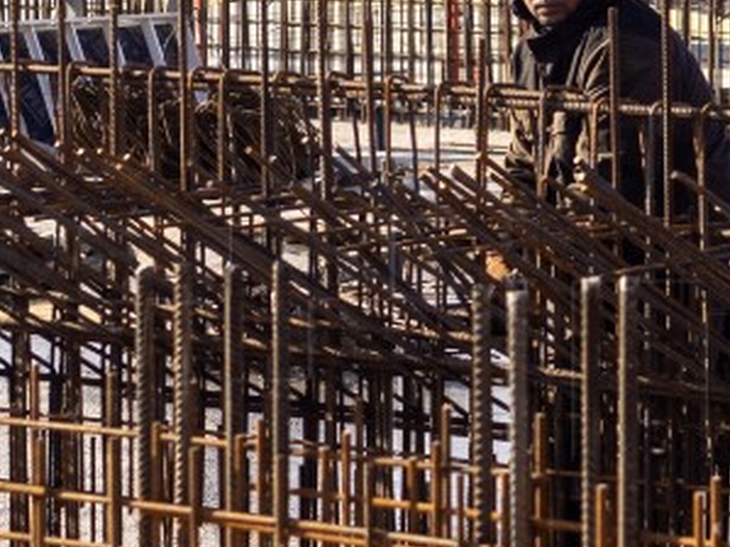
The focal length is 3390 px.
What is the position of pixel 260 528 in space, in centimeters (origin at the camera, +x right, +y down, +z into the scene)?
(-15, 37, 490)

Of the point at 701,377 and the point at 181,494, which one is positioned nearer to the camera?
the point at 181,494

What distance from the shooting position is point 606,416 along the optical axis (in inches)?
293

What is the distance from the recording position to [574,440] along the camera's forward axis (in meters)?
7.81

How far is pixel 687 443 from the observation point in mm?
7526

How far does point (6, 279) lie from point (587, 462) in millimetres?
4566

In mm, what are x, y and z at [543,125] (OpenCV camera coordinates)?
(434, -360, 8272)

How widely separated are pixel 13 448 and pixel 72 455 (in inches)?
7.9

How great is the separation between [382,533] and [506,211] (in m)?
2.70

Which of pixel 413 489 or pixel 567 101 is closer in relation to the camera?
pixel 413 489

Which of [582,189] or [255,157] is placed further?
[255,157]

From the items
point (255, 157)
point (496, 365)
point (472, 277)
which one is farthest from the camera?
point (255, 157)

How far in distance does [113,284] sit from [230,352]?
300cm

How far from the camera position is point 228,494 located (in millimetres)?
5585

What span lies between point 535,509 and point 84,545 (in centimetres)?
116

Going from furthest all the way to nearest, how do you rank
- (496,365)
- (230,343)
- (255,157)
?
(255,157) → (496,365) → (230,343)

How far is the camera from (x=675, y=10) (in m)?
21.1

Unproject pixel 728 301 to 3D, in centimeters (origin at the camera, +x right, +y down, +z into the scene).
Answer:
(75, 6, 699)

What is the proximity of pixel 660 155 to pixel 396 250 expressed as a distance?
0.88m

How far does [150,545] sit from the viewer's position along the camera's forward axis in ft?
16.6

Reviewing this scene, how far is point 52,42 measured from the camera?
50.8ft

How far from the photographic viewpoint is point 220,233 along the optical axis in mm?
7438

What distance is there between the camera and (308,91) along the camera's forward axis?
10.4 meters
